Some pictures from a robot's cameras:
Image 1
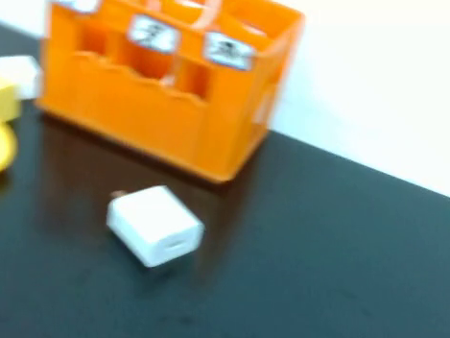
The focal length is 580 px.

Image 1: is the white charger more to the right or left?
Left
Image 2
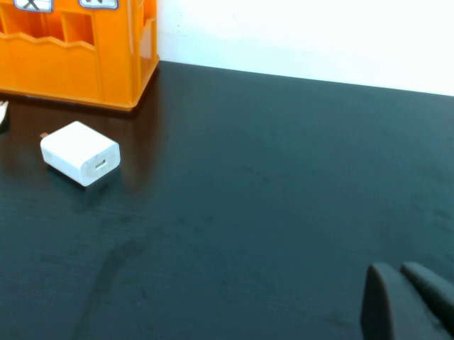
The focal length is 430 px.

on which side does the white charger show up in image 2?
Left
